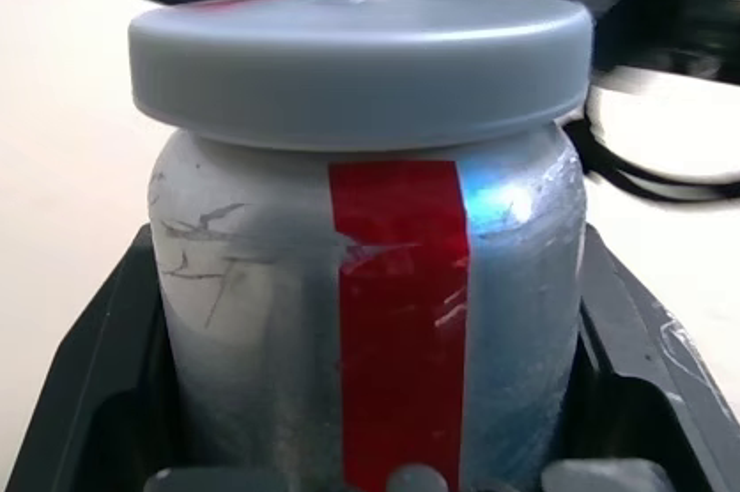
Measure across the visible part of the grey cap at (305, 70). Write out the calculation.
True span ≈ 5.3 cm
Edges: (131, 70), (588, 70)
Apparent span = 588 - 131 = 457 px
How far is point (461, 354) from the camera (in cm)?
7.7
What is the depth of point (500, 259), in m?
0.07
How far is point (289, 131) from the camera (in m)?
0.07
